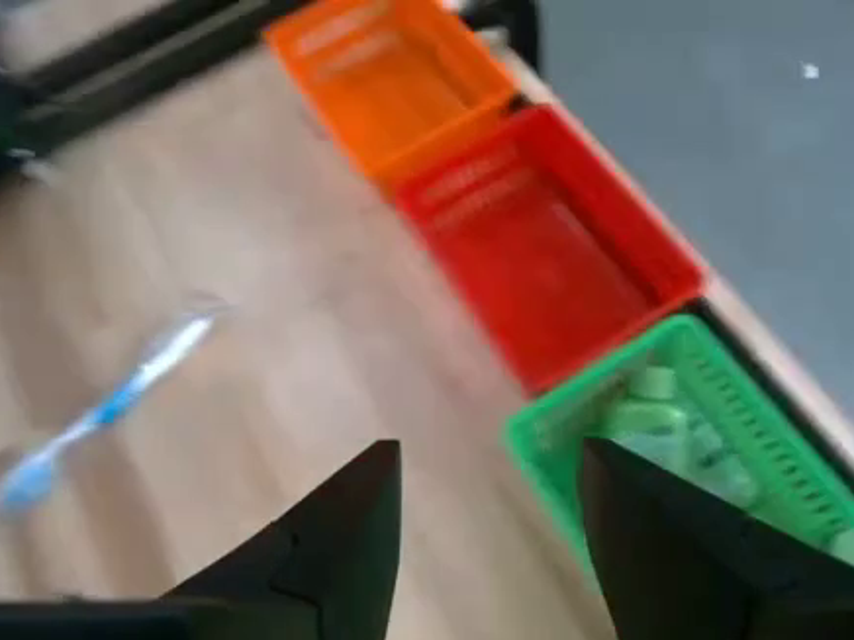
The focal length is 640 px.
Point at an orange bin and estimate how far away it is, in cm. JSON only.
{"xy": [402, 81], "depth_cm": 46.7}
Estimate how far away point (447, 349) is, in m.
0.39
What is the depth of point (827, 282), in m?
1.26
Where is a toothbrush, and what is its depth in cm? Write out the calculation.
Position in the image: (28, 482)
Edge pixels: (0, 511), (199, 312)
Apparent span = √((199 - 0)² + (511 - 312)²) = 281 px
Actual span ≈ 17.0 cm
Distance from the camera = focal length × actual span / apparent span = 640 × 17.0 / 281 = 38.7 cm
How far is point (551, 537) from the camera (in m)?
0.34
